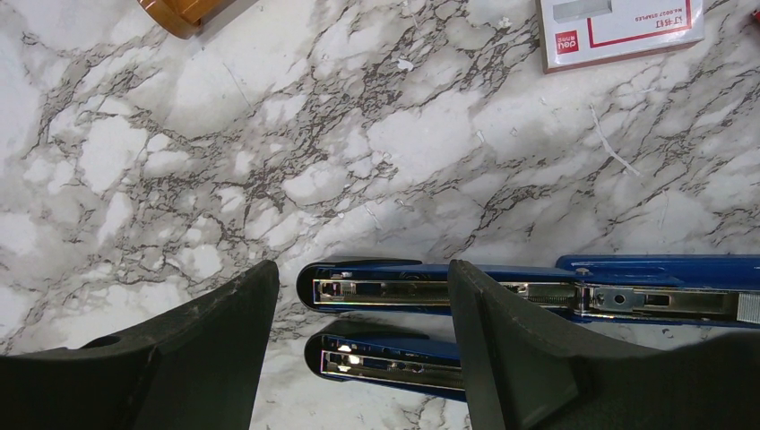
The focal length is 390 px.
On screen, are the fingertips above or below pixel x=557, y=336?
Above
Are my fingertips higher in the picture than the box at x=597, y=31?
No
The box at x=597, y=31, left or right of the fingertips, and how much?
Right: 11.0 centimetres
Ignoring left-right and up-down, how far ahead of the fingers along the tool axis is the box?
About 10.4 centimetres
